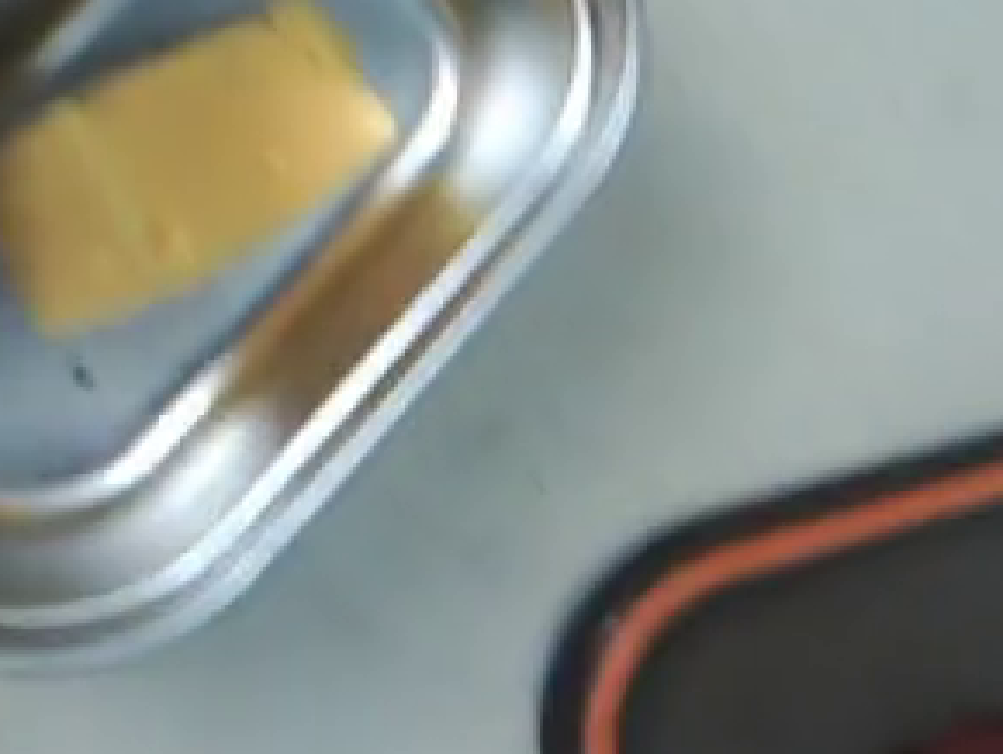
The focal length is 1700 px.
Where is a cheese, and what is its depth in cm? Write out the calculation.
Pixel: (171, 171)
Endpoints: (5, 258), (358, 76)
Apparent size = √((358 − 5)² + (258 − 76)²) = 397 px
Physical size ≈ 6.5 cm
Distance = focal length × physical size ÷ apparent size = 1700 × 6.5 ÷ 397 = 27.8 cm
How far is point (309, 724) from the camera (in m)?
0.310
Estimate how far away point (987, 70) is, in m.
0.353
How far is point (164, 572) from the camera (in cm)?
25.6
